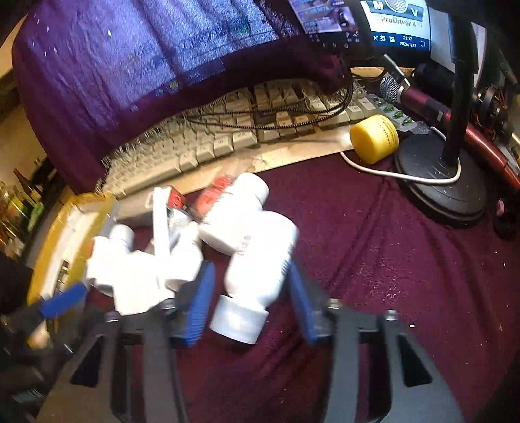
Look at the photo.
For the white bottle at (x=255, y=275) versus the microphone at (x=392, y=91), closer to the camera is the white bottle.
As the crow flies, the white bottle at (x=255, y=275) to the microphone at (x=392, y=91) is 278 mm.
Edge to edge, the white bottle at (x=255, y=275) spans 33 mm.
